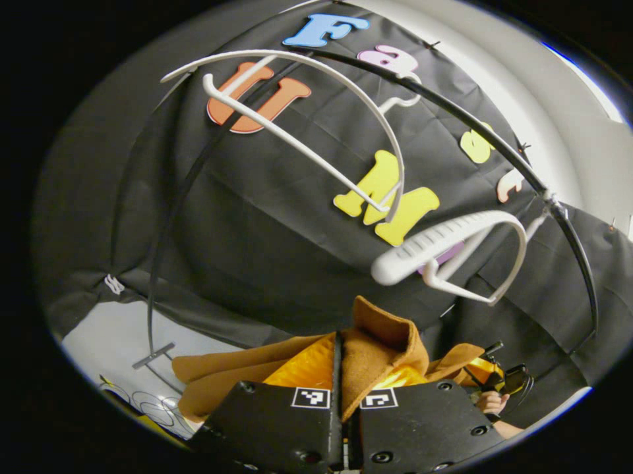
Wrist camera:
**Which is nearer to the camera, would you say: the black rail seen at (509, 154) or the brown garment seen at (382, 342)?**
The brown garment

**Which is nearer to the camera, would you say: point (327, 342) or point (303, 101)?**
Point (327, 342)

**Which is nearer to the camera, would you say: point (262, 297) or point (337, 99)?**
Point (337, 99)

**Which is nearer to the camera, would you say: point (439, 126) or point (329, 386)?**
Point (329, 386)

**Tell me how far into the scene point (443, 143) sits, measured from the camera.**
60.7 cm

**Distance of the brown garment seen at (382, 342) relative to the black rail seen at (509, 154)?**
24.1 cm

